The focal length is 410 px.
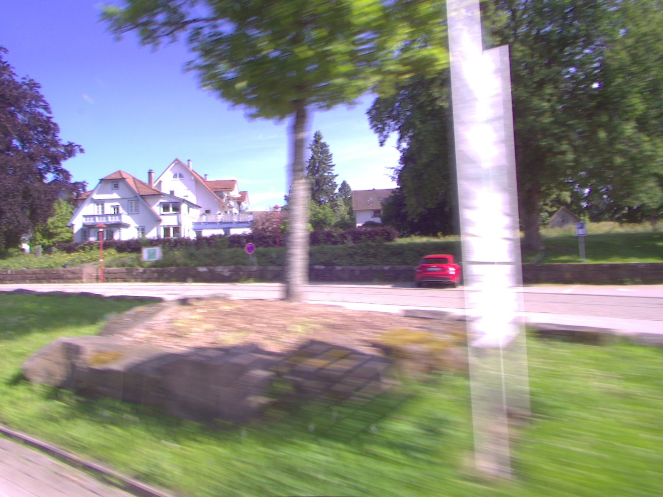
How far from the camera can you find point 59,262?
25.7m

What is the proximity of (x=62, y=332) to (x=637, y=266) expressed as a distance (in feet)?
70.8

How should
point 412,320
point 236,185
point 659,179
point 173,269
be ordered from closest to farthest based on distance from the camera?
1. point 412,320
2. point 659,179
3. point 173,269
4. point 236,185

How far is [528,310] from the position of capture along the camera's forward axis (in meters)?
10.5

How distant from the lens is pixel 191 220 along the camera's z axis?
46223 millimetres

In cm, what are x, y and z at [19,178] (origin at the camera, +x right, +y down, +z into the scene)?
(-2219, -480, 2808)

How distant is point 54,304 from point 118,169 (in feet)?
139

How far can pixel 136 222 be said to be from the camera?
143 ft

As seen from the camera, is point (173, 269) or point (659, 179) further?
point (173, 269)

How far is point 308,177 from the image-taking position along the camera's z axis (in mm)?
6035

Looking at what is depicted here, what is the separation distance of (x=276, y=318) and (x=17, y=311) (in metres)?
5.77

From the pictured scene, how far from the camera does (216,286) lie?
19.7 meters

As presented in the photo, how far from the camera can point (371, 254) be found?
26659 mm

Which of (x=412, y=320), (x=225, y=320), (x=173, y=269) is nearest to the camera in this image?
(x=225, y=320)

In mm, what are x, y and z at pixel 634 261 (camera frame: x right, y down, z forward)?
(14308, 628, 19866)

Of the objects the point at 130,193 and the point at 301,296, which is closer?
the point at 301,296

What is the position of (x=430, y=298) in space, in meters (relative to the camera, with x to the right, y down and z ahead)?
(3.28, 1.59, 13.64)

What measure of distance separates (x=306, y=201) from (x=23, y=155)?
33885mm

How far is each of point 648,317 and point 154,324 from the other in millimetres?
10488

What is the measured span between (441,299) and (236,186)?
57.6 m

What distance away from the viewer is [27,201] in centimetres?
2956

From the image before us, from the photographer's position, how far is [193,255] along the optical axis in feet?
89.6

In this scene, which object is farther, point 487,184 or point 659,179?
point 659,179
